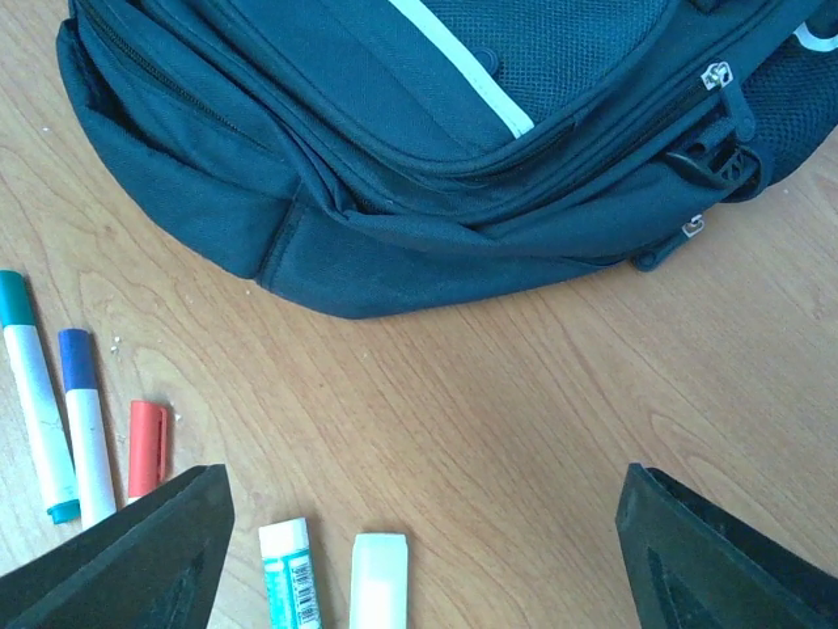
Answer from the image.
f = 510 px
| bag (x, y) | column 393, row 144 |
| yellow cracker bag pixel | no yellow cracker bag in view |
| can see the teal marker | yes |
